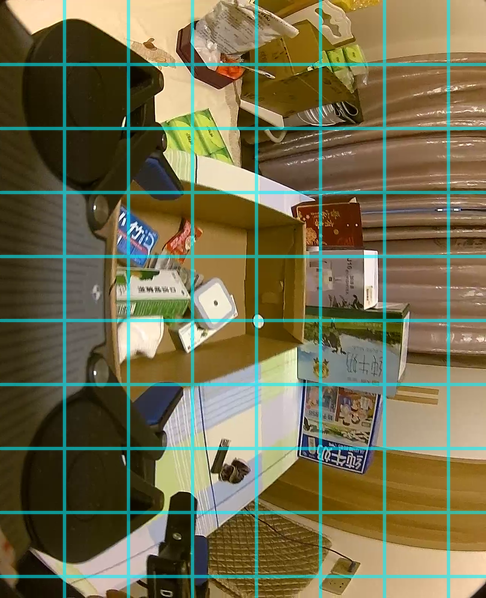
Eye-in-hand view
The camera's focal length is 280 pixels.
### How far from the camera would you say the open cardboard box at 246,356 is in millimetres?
394 mm

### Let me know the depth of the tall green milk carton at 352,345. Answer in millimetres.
615 mm

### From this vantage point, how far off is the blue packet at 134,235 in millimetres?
317 mm

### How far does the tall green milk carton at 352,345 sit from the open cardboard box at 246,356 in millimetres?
332 mm

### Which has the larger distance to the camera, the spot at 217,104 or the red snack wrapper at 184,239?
The spot at 217,104

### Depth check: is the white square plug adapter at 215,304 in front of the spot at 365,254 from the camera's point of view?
Yes

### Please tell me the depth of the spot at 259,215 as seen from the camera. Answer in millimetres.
424 mm

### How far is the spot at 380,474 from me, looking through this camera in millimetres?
694 mm

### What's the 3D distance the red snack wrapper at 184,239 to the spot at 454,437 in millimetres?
983 mm

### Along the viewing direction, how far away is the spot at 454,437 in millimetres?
642 mm

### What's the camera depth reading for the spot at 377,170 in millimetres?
1354 mm

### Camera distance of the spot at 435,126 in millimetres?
1030 mm

